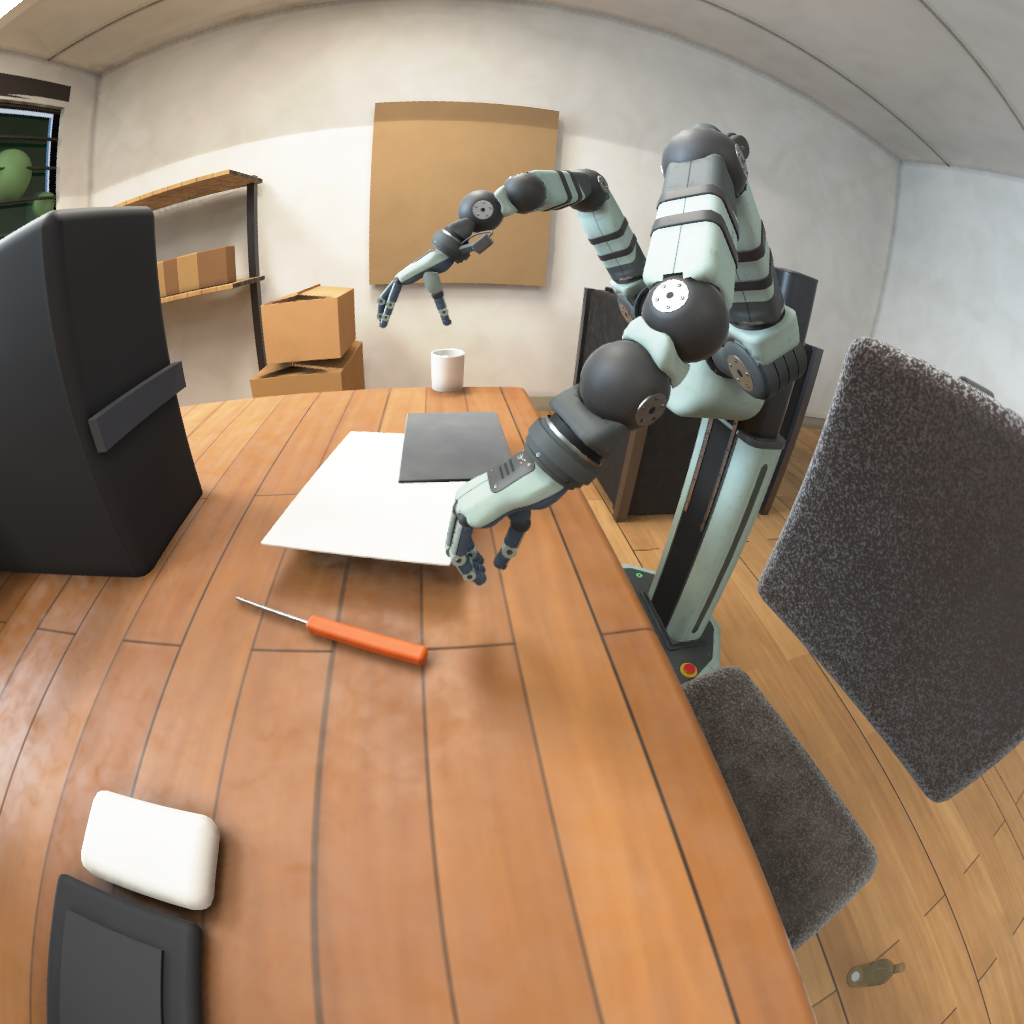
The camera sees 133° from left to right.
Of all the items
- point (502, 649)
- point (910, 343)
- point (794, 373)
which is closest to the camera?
point (502, 649)

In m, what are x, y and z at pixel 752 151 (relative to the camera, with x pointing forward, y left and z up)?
(2.103, -1.759, 2.637)

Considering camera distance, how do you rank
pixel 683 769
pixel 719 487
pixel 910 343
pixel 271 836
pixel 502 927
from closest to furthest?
pixel 502 927
pixel 271 836
pixel 683 769
pixel 719 487
pixel 910 343

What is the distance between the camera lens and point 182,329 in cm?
226.9

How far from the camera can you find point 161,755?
25.8 cm

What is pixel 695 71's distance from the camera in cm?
173.5

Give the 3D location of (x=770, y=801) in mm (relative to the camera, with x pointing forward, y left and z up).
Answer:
(444, -359, -402)

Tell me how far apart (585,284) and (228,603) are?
286.1cm

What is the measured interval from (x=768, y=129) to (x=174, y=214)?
13.879 ft

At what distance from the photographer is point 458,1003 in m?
0.150

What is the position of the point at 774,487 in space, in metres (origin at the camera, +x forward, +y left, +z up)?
(2.047, -1.392, 0.130)

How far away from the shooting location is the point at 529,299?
8.694 feet

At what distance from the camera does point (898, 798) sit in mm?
800

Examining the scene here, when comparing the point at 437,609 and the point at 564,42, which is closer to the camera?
the point at 437,609

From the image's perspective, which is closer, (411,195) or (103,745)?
(103,745)

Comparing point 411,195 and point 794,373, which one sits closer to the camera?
point 794,373

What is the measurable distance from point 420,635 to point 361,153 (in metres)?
2.848

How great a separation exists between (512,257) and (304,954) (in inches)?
114.99

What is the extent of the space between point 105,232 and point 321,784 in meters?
0.614

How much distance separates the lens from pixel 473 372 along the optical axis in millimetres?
2883

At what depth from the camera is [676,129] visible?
202.0cm

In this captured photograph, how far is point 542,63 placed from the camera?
5.585 ft

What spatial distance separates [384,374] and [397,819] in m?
2.877
